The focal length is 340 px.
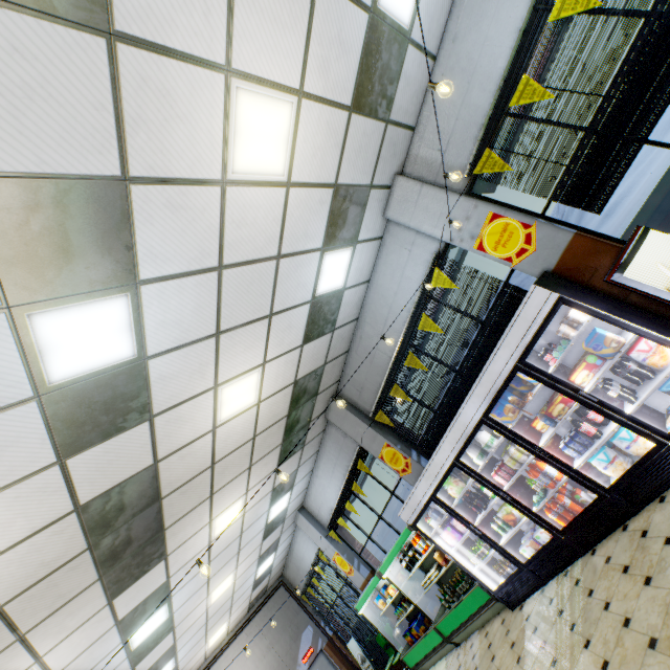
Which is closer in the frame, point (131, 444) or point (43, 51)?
point (43, 51)

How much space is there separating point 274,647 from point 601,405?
13995 millimetres

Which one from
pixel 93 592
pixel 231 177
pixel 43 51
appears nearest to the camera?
pixel 43 51

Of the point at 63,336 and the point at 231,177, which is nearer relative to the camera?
the point at 63,336

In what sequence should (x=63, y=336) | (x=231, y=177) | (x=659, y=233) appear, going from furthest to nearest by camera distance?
(x=659, y=233) → (x=231, y=177) → (x=63, y=336)

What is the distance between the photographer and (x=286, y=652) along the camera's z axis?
11.8 m

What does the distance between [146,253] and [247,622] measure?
48.2 ft

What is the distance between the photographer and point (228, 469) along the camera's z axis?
6.09 metres

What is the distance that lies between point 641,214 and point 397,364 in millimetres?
9455

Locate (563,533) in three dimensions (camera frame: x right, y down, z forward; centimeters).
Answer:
(321, 279, 471)

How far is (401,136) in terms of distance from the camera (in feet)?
16.9

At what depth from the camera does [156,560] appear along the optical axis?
5.70 metres

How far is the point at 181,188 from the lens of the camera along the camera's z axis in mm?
2969

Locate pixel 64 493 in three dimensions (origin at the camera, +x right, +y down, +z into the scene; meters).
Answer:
(-2.90, 1.70, 3.59)

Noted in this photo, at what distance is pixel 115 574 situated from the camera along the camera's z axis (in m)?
5.00

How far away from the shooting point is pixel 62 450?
131 inches

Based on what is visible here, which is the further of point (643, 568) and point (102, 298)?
point (643, 568)

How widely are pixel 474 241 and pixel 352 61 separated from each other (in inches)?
113

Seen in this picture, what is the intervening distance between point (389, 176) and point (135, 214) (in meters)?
4.02

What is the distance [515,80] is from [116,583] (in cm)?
911

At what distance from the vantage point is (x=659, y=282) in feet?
11.5

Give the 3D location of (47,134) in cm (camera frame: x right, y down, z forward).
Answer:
(-184, -128, 215)

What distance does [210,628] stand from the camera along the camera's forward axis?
9.95m
